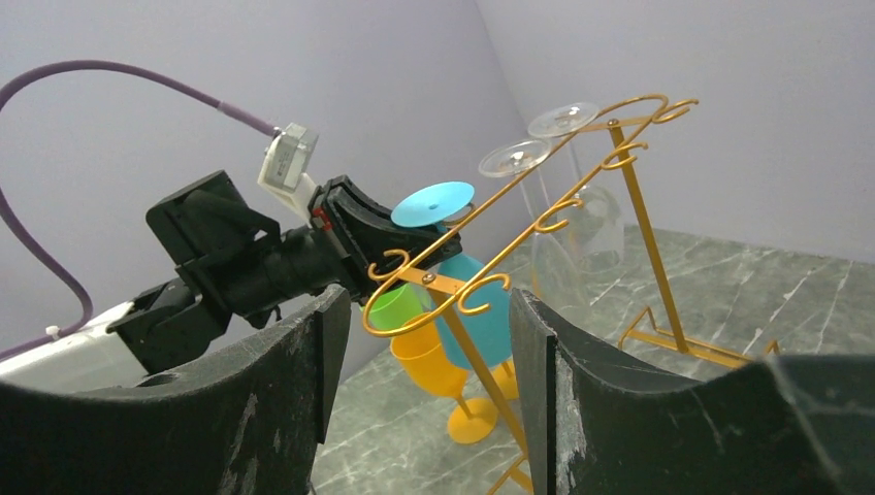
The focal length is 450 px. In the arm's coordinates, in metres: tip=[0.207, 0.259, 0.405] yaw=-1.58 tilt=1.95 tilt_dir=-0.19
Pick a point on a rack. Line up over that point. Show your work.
Rack: pixel (451, 291)
Going straight down, the gripper lands: below the picture
Gap right in the picture ≈ -0.017 m
Gap up in the picture ≈ 0.111 m
Picture right, in the arm's axes = (cos(yaw), sin(yaw)) = (cos(-1.58), sin(-1.58)) = (-0.009, -1.000)
Picture up, in the arm's axes = (-sin(yaw), cos(yaw)) = (1.000, -0.009)
Move = gap right × picture right + gap up × picture up = -0.017 × (-0.009, -1.000) + 0.111 × (1.000, -0.009) = (0.111, 0.016) m
Target = tip + move = (0.207, 0.259) + (0.111, 0.016) = (0.318, 0.275) m
Distance to move = √(0.111² + 0.016²) = 0.112 m
Lined up before moving (within 0.02 m)? 0.112 ≥ 0.02, so no
